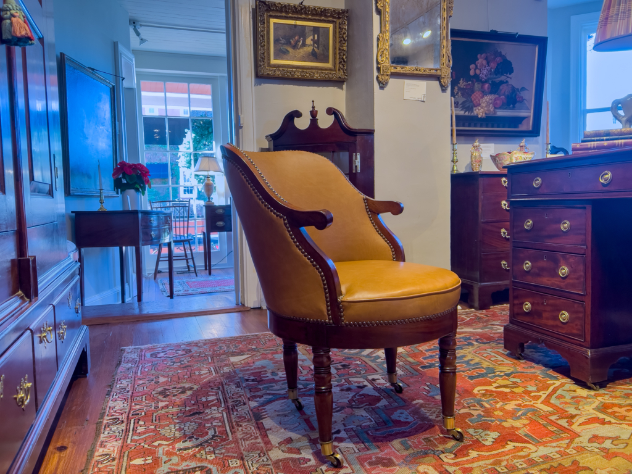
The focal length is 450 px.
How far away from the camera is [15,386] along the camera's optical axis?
1.11m

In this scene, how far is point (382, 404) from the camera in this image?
1830 millimetres

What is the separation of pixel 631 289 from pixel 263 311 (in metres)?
2.37

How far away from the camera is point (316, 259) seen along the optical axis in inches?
56.3

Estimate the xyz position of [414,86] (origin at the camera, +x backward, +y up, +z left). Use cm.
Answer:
(-341, 113, -74)

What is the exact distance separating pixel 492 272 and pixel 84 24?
4081 mm

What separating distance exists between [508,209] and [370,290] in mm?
2492

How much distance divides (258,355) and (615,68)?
16.0 feet

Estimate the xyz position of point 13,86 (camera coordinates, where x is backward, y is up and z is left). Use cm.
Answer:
(-128, 42, 85)

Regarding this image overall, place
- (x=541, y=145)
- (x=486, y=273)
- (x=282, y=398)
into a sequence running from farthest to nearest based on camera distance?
(x=541, y=145), (x=486, y=273), (x=282, y=398)

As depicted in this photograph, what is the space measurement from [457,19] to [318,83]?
1382 mm

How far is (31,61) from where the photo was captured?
5.02ft

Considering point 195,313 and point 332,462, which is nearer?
point 332,462

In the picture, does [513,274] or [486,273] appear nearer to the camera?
[513,274]

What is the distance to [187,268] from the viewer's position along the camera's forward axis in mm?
6367

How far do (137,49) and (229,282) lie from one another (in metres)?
3.62

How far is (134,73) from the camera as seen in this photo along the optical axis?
516 cm

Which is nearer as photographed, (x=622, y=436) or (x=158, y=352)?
(x=622, y=436)

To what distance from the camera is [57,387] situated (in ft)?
5.06

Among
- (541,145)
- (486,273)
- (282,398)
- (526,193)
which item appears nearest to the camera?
(282,398)

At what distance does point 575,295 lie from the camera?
2.05 metres

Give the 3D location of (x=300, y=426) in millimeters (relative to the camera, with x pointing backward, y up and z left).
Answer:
(-1674, -699, 58)

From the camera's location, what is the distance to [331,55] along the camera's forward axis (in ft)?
11.8
